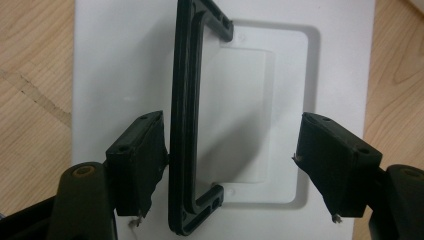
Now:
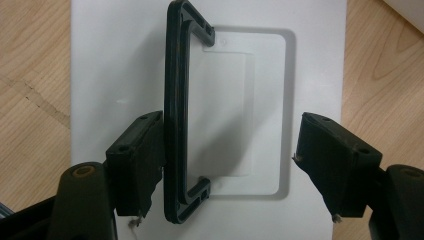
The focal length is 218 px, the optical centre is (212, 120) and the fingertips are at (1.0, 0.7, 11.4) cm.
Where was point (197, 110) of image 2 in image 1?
[208, 110]
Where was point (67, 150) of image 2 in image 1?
[66, 150]
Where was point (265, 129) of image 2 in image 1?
[282, 133]
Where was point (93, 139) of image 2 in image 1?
[97, 139]
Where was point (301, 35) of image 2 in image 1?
[326, 33]
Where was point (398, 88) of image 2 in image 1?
[419, 93]
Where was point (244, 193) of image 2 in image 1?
[259, 201]
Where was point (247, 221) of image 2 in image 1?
[261, 231]
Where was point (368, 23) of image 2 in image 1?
[391, 23]
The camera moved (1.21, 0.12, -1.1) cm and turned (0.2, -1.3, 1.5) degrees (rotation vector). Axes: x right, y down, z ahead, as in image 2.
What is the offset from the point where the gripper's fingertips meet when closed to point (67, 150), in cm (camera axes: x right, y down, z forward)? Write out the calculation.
In image 1: (66, 150)
Lens distortion: small
Without the rotation = (66, 150) rotated by (-0.2, 1.3, -1.5) degrees = (74, 154)
Parallax in x = 74 - 67 = 7 px, too small to triangulate
Estimated depth ≈ 16.5 cm
Right of the camera = (x - centre x) * depth / focal length = (67 - 212) * 16.5 / 218 = -11.0 cm
Down from the camera = (y - centre y) * depth / focal length = (150 - 120) * 16.5 / 218 = 2.3 cm
Offset = (right, down, depth) - fingertips = (-11.0, 2.3, 16.5) - (1.0, 0.7, 11.4) = (-12.0, 1.6, 5.1) cm
If I closed now, would that point be between the fingertips? no
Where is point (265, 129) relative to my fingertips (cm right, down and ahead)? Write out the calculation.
In image 1: (282, 133)
Lens distortion: small
Without the rotation = (282, 133) rotated by (-0.2, 1.3, -1.5) degrees = (288, 132)
Parallax in x = 288 - 265 = 23 px
Pixels from centre = 288 - 212 = 76 px
Depth = (focal length * move right - pixels from centre * move ahead) / parallax = (218 * 1.21 - 76 * (-1.1)) / 23 = (263.78 - (-83.6)) / 23 = 347.38 / 23 = 15.1 cm
Right of the camera = (x - centre x) * depth / focal length = (265 - 212) * 15.1 / 218 = 3.7 cm
Down from the camera = (y - centre y) * depth / focal length = (129 - 120) * 15.1 / 218 = 0.6 cm
Offset = (right, down, depth) - fingertips = (3.7, 0.6, 15.1) - (1.0, 0.7, 11.4) = (2.7, -0.1, 3.7) cm
If I closed now, would that point be between the fingertips? no
